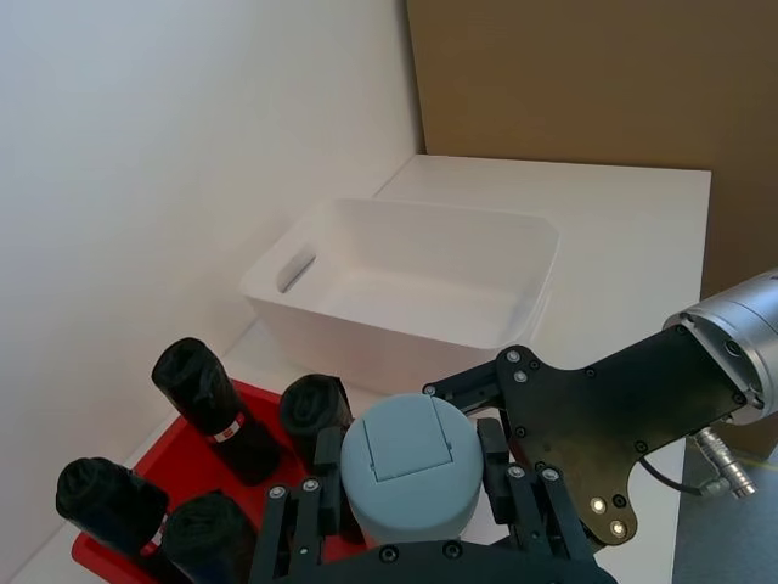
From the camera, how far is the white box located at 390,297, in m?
Roughly 0.61 meters.
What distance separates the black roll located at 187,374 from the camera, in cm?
Roughly 35 centimeters.
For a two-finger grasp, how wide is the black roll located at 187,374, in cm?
Roughly 4 centimeters.
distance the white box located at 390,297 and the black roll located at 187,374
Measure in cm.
Roughly 31 centimeters.
